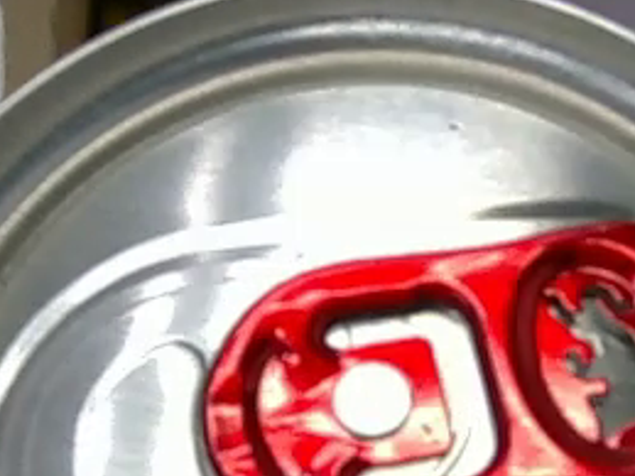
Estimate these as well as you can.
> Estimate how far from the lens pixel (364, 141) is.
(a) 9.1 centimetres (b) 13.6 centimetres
a
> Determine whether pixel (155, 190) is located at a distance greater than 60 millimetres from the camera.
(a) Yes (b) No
a
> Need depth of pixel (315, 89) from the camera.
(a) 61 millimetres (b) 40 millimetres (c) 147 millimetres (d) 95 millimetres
d
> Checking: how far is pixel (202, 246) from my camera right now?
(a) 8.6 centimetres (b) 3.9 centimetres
a
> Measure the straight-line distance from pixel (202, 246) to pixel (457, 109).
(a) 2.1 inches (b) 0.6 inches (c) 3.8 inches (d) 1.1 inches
d
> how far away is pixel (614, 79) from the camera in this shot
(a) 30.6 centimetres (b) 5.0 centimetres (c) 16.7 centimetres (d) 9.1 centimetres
d
